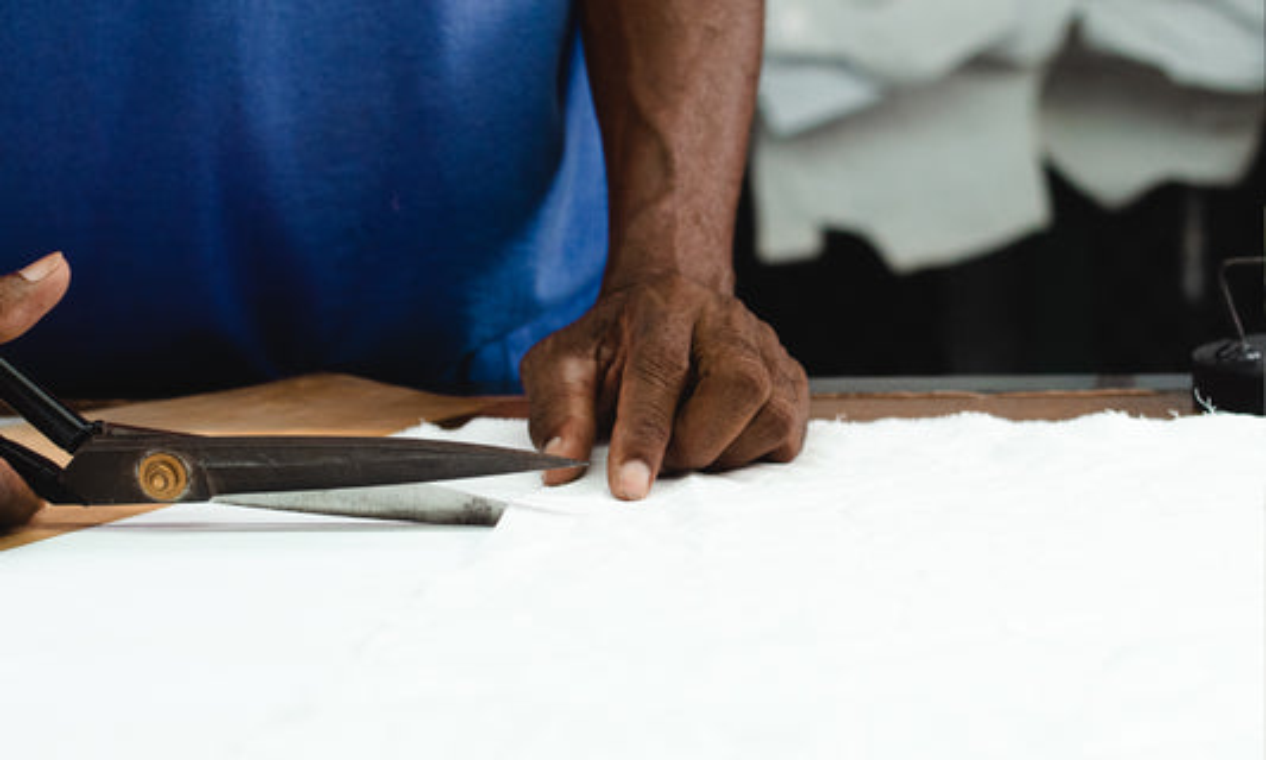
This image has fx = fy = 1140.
Q1. Give an estimate of the distance between the scissor blade at (281, 464) and the spot at pixel (668, 369). (Unit: millimetres) Answer in a sentence.
A1. The segment joining the scissor blade at (281, 464) and the spot at pixel (668, 369) has a length of 181mm.

Q2. Identify the one closer to the camera: the spot at pixel (1241, 397) or the spot at pixel (86, 490). Answer in a sentence.
A2. Weighing the spot at pixel (1241, 397) against the spot at pixel (86, 490) for camera distance, the nearer is the spot at pixel (86, 490).

Q3. How far away does the scissor blade at (281, 464) sit from the point where this was shot? (Unit: millimetres) Answer in a sentence.
A3. The scissor blade at (281, 464) has a depth from the camera of 404mm.

Q4. please estimate depth for the spot at pixel (238, 476)
(Unit: millimetres) Answer in a sentence.
A4. Measured from the camera, the spot at pixel (238, 476) is 406mm away.

